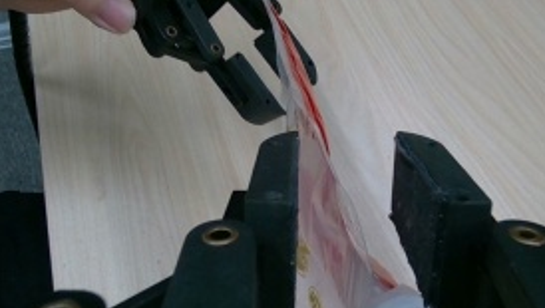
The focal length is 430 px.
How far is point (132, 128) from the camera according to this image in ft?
1.157

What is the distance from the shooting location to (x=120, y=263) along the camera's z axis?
0.300 metres

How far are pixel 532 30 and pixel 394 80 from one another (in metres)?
0.163

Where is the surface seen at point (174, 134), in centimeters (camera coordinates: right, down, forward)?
(-7.7, -1.6, 35.0)

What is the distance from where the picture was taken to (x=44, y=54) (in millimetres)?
391

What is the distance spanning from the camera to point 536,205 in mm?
315

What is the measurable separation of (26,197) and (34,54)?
0.457 ft

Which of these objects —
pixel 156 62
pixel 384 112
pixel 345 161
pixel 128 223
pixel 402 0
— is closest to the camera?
pixel 128 223

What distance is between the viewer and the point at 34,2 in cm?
24.3

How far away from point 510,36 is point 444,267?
0.405 metres

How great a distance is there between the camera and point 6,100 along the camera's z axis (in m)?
1.105

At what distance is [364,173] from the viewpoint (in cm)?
33.0

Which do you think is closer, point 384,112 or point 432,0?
point 384,112

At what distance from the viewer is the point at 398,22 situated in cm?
40.9

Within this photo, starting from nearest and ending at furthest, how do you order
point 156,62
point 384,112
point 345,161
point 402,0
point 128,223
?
point 128,223 → point 345,161 → point 384,112 → point 156,62 → point 402,0

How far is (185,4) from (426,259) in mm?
173

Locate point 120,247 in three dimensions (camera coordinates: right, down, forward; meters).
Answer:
(-0.103, 0.063, 0.305)

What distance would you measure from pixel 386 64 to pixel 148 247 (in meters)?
0.250

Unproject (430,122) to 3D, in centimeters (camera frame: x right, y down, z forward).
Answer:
(13.3, -2.7, 35.3)

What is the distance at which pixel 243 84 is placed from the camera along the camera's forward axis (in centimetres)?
22.1

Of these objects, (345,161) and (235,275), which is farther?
(345,161)

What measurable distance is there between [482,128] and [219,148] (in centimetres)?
21.8
